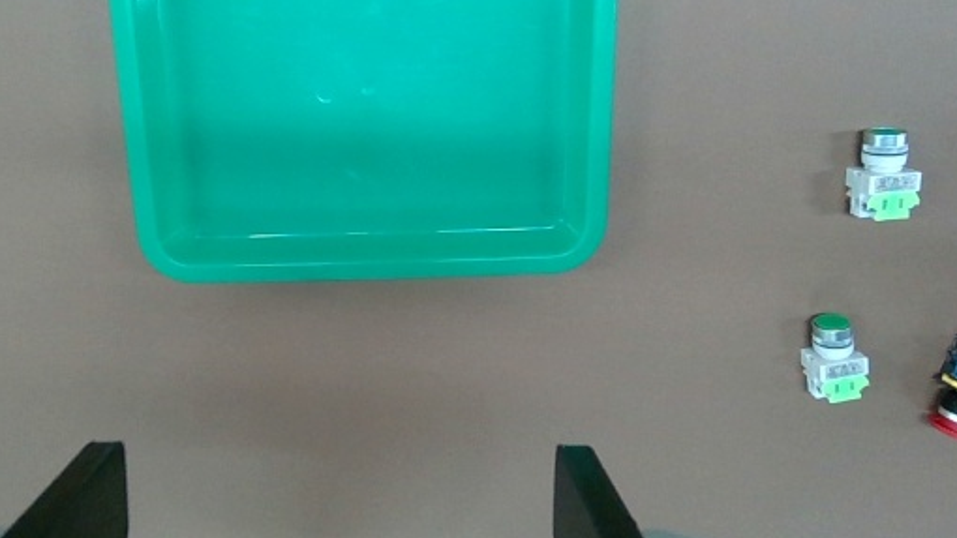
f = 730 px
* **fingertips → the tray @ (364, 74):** 0.378 metres.
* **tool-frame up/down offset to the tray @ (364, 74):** Up: 0.110 metres.
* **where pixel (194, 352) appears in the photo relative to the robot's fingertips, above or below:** Above.
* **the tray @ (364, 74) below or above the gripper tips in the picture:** Above.
